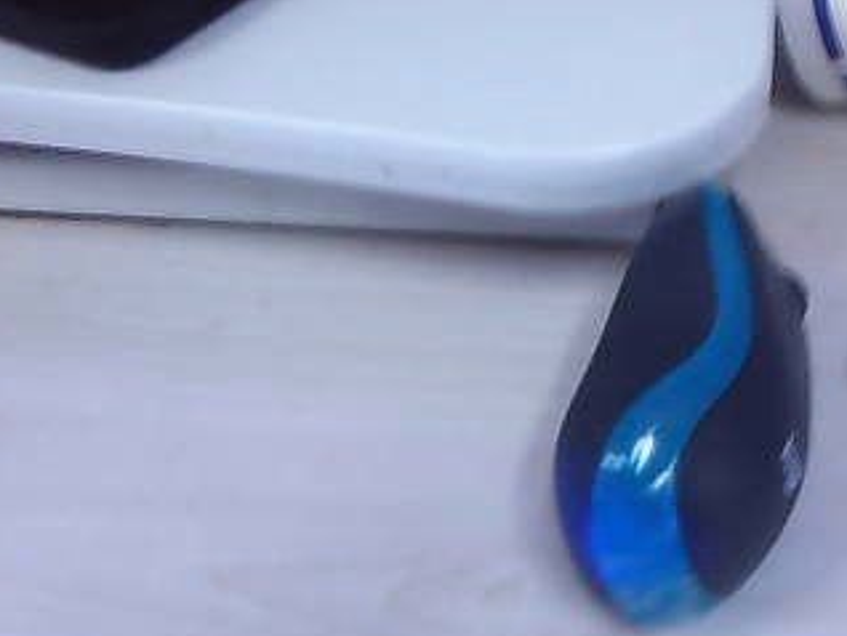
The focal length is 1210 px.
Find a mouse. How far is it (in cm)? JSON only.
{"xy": [691, 408], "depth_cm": 20.8}
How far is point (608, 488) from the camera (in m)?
0.20
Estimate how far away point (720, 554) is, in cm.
21.0
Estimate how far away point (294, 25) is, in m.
0.30
